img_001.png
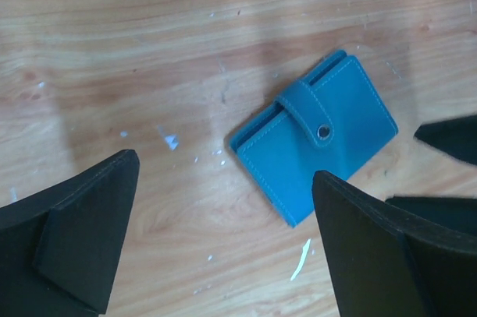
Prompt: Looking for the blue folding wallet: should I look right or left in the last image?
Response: right

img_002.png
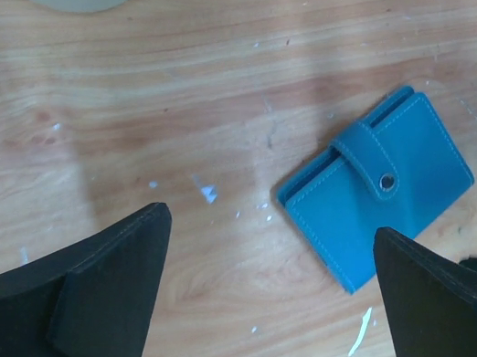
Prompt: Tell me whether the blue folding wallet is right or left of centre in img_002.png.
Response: right

